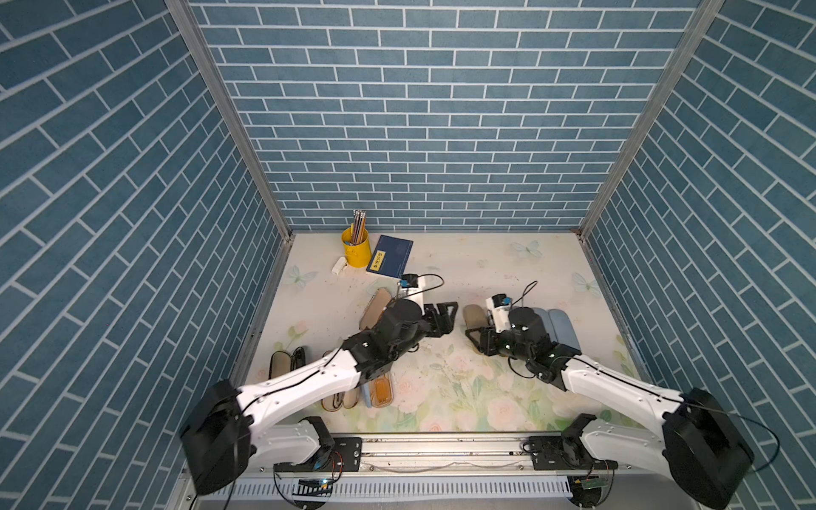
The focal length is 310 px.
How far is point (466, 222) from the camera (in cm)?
124.3
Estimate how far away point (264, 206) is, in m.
1.12
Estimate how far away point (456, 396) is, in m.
0.84
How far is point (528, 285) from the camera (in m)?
0.64
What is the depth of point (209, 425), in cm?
44.4
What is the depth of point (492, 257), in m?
1.15
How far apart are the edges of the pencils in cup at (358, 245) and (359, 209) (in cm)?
12.5
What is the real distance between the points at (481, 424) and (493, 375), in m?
0.13
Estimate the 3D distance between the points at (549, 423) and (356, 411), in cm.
49.8
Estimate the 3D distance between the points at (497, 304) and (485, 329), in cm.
6.9
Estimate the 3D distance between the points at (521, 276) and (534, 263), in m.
0.09
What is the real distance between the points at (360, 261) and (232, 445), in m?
0.76
